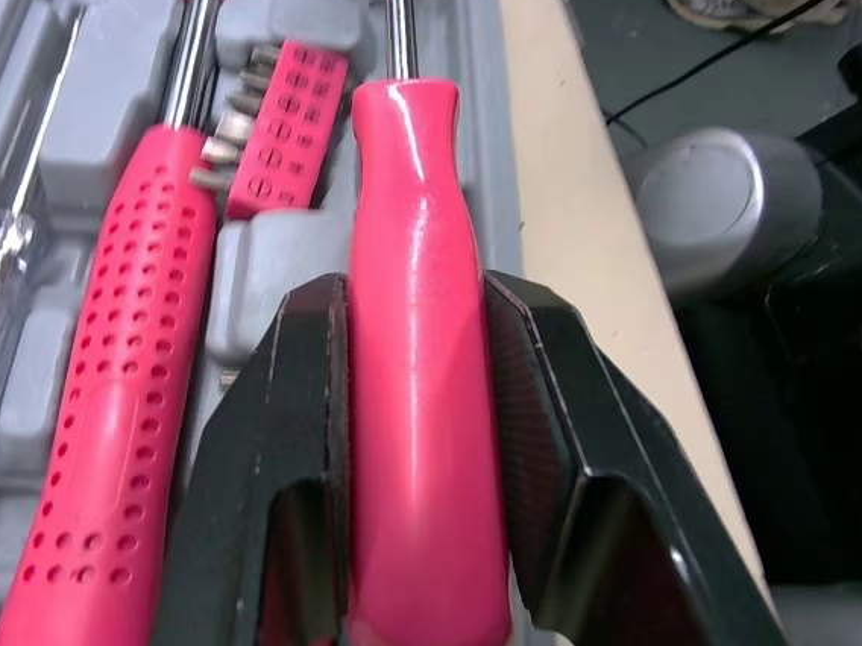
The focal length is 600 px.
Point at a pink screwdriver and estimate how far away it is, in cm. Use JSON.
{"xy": [430, 557], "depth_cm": 6.9}
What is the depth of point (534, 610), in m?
0.067
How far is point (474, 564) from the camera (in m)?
0.070
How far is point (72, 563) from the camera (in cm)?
8.5
